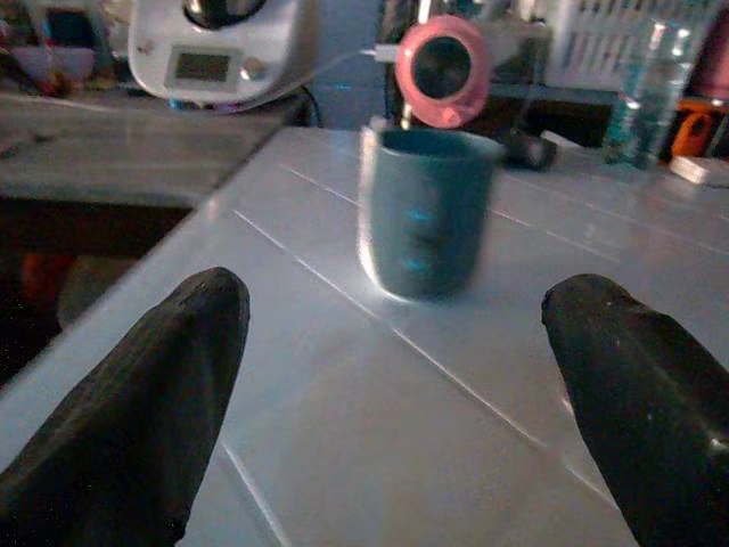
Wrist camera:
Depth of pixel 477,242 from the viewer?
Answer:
9 inches
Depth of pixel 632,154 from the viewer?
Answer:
22 inches
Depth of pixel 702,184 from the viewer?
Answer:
19 inches
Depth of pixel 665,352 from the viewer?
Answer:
3 inches
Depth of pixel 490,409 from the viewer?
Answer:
7 inches
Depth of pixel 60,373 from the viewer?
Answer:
8 inches
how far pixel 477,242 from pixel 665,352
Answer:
7 inches
